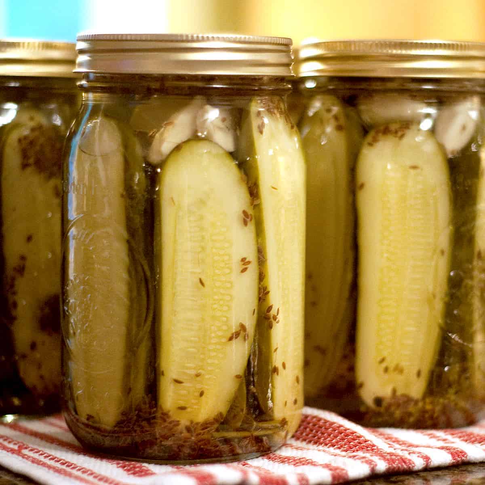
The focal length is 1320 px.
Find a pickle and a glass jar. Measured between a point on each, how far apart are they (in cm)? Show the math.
Pickle: pixel (278, 254), depth: about 54.5 cm
Glass jar: pixel (184, 249), depth: about 52.9 cm
Difference in the image plane: about 3.8 cm
Depth difference = 54.5 - 52.9 = 1.6 cm
Total distance = sqrt(difference in the image plane^2 + depth difference^2) = sqrt(3.8^2 + 1.6^2) = 4.1 cm
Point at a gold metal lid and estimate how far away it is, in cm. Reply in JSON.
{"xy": [184, 53], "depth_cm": 52.3}
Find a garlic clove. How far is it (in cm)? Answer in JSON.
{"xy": [392, 109], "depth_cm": 58.7}
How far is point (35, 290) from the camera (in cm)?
60.4
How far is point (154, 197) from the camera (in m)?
0.532
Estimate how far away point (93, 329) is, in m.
0.548
